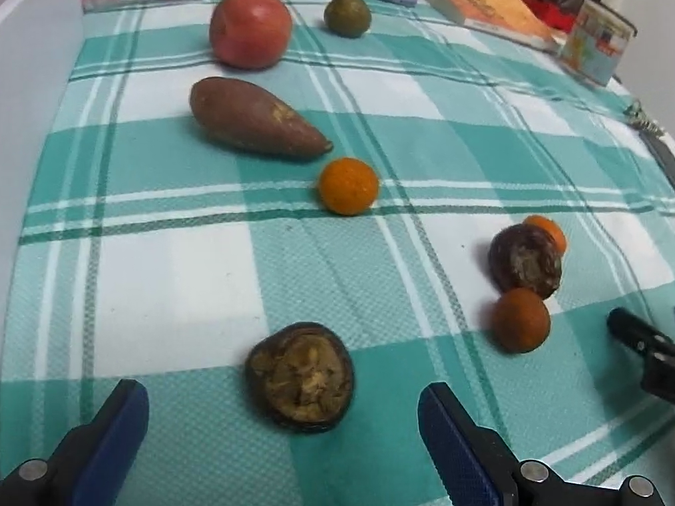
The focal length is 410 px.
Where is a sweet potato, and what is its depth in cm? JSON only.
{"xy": [253, 119], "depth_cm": 21.9}
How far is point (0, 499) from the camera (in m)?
0.058
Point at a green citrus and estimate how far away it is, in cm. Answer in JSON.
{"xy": [347, 14], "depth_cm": 34.5}
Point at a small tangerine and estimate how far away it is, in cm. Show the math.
Location: (348, 186)
Edges: (315, 187), (379, 187)
Span in the image = 379 - 315 = 64 px
Actual span ≈ 3.3 cm
Depth = focal length × actual span / span in the image = 410 × 3.3 / 64 = 21.1 cm
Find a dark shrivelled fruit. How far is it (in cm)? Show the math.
Location: (300, 385)
Edges: (275, 333), (328, 429)
Span in the image = √((328 - 275)² + (429 - 333)²) = 110 px
Actual span ≈ 4.1 cm
Depth = focal length × actual span / span in the image = 410 × 4.1 / 110 = 15.3 cm
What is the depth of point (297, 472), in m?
0.142
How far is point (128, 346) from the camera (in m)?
0.165
